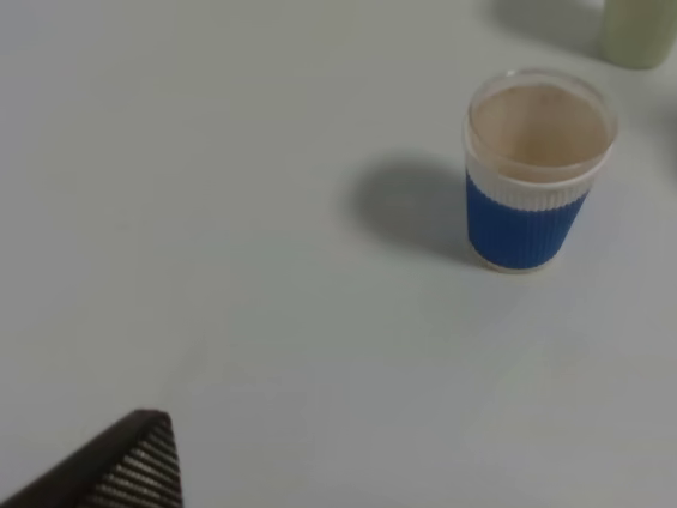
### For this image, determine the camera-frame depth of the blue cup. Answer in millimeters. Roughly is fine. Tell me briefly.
Looks like 231 millimetres.

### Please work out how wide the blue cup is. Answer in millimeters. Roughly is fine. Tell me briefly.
About 43 millimetres across.

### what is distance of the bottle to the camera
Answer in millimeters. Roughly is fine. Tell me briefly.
305 millimetres from the camera.

